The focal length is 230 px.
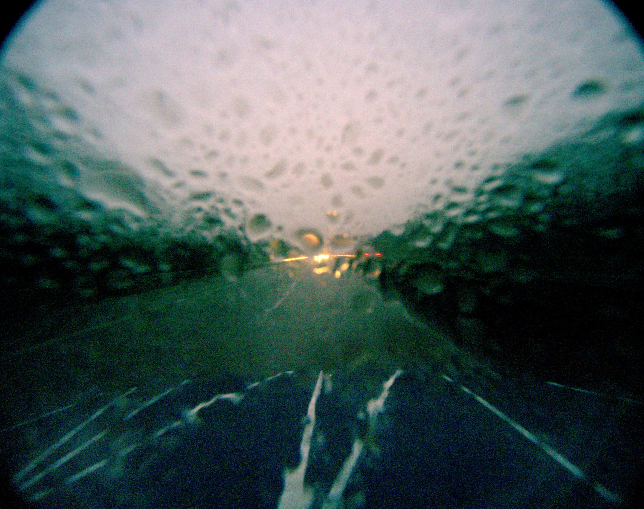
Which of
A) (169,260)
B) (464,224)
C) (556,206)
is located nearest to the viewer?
(556,206)

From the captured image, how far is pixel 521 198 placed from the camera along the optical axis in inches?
1696

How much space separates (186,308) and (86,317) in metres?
2.73

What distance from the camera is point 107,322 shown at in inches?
249

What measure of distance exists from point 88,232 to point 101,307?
43058 mm

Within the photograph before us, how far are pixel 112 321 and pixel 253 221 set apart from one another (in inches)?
2539

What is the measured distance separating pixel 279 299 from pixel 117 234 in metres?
26.9

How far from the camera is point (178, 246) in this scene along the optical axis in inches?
1432

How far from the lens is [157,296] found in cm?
1059

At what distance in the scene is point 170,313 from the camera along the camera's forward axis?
23.2ft

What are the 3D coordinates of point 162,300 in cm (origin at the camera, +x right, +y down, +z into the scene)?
(-675, 180, 948)

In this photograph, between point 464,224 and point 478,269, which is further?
point 464,224

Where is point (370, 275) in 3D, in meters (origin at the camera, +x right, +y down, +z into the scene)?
(3.02, 1.22, 14.62)

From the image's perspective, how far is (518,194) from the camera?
42996mm

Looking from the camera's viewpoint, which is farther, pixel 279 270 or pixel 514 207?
pixel 514 207

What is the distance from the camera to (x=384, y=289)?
10.6m

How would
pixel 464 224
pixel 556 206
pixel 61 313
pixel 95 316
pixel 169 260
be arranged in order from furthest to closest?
pixel 464 224 → pixel 169 260 → pixel 556 206 → pixel 61 313 → pixel 95 316

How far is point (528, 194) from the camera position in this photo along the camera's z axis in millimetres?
39901

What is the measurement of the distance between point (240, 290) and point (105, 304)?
201 inches

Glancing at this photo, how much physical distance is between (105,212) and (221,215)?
1906 centimetres

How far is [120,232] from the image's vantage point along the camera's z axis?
3030 centimetres

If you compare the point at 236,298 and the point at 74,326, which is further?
the point at 236,298

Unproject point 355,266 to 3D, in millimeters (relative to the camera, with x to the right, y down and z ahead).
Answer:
(3513, 972, 24383)
